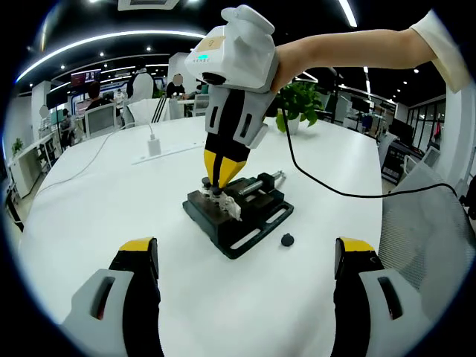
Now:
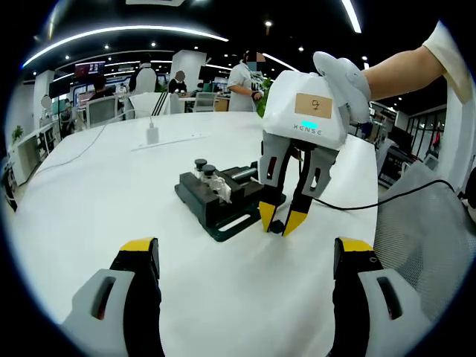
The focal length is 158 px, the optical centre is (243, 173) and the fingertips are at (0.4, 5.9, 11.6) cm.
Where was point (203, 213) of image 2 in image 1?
[215, 233]
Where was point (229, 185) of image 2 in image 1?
[238, 203]
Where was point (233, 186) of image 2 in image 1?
[243, 203]
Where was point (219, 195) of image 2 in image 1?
[229, 213]
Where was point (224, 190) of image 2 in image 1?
[234, 209]
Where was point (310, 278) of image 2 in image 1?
[314, 284]
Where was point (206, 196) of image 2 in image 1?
[217, 218]
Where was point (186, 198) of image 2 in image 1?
[195, 216]
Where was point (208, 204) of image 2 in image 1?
[220, 226]
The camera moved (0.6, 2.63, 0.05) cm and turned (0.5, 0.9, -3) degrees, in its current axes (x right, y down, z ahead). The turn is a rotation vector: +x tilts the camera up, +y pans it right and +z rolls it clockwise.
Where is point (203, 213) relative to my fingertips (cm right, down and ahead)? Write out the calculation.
Match in image 1: (215, 233)
Lens distortion: too large to triangulate
Depth ≈ 18.5 cm
Right of the camera ≈ -4.9 cm
Down from the camera ≈ 4.9 cm
From the fingertips = (right, down, depth) - fingertips = (-4.9, 4.9, 18.5) - (0.4, 5.9, 11.6) = (-5.3, -1.0, 6.9) cm
Between the fingers? no
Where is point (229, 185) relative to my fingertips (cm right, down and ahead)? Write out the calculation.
Match in image 1: (238, 203)
Lens distortion: small
Corrected for the turn = (238, 203) rotated by (-0.5, -0.9, 3) degrees = (234, 204)
Disparity in y = 204 - 185 = 19 px
Pixels from centre = 204 - 173 = 31 px
Depth = (focal length · move down - pixels from centre · move ahead) / disparity = (158 · 2.63 - 31 · 0.05) / 19 = (415.54 - 1.55) / 19 = 413.99 / 19 = 21.8 cm
Right of the camera = (x - centre x) · depth / focal length = (229 - 243) · 21.8 / 158 = -1.9 cm
Down from the camera = (y - centre y) · depth / focal length = (185 - 173) · 21.8 / 158 = 1.7 cm
From the fingertips = (right, down, depth) - fingertips = (-1.9, 1.7, 21.8) - (0.4, 5.9, 11.6) = (-2.3, -4.2, 10.2) cm
Between the fingers? no
